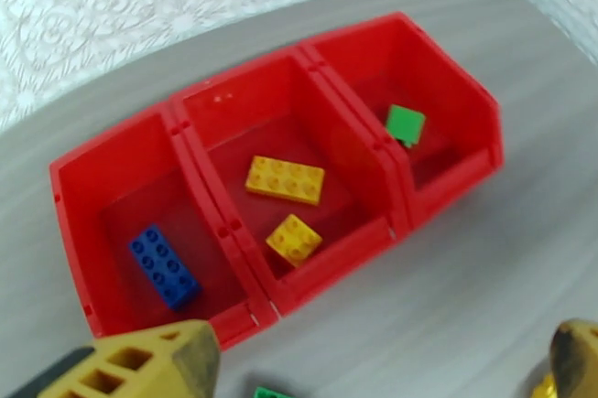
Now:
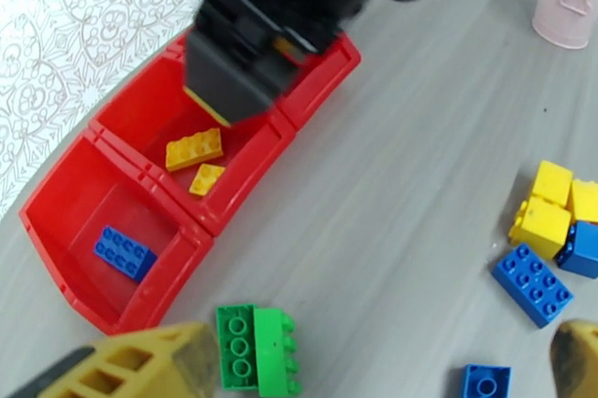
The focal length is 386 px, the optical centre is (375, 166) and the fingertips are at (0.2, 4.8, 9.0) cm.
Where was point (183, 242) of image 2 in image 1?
[246, 314]
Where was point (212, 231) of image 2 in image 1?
[281, 311]
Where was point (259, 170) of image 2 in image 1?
[354, 264]
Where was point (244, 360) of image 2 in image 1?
out of view
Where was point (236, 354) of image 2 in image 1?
out of view
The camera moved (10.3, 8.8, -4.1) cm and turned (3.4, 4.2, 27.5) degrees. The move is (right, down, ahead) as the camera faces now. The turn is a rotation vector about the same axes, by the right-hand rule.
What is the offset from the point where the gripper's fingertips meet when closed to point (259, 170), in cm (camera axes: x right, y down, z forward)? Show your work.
In image 1: (354, 264)
Lens distortion: small
Without the rotation = (354, 264) rotated by (-3.4, -4.2, -27.5) degrees = (380, 293)
Parallax in y = 293 - 170 = 123 px
Pixels from centre = 293 - 166 = 127 px
Depth = (focal length × move down - pixels from centre × move ahead) / parallax = (386 × 8.8 - 127 × (-4.1)) / 123 = (3396.8 - (-520.7)) / 123 = 3917.5 / 123 = 31.8 cm
Right of the camera ≈ -9.9 cm
Down from the camera ≈ 0.3 cm
Offset = (right, down, depth) - fingertips = (-9.9, 0.3, 31.8) - (0.2, 4.8, 9.0) = (-10.1, -4.5, 22.8) cm
Between the fingers? no
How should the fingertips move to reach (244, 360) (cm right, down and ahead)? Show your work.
In image 1: out of view, so can't triangulate
Estimated depth ≈ 23.0 cm
Right of the camera ≈ -9.2 cm
Down from the camera ≈ 13.6 cm
Offset = (right, down, depth) - fingertips = (-9.2, 13.6, 23.0) - (0.2, 4.8, 9.0) = (-9.4, 8.8, 14.0) cm
Between the fingers? no
